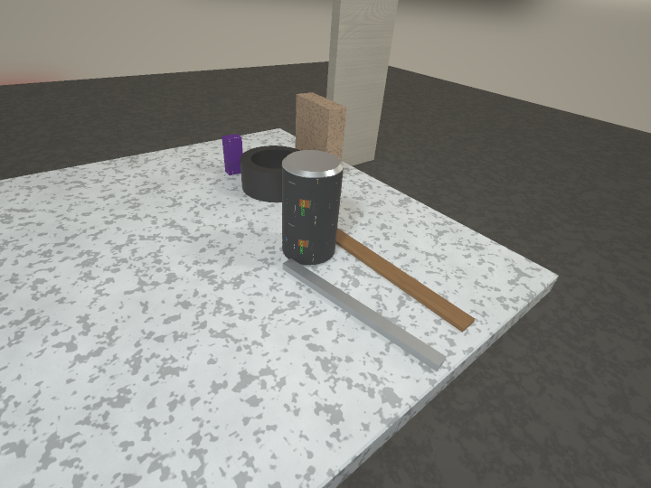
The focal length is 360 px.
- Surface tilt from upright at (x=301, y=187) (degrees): 0
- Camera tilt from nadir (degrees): 54
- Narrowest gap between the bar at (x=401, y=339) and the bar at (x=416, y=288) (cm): 5
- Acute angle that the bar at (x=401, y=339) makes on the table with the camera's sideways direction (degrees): 41
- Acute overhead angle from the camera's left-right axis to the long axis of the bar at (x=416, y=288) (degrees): 49
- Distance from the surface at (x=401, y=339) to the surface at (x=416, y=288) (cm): 8
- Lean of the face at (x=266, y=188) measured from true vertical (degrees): 0
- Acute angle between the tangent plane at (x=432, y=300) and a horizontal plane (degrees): 1
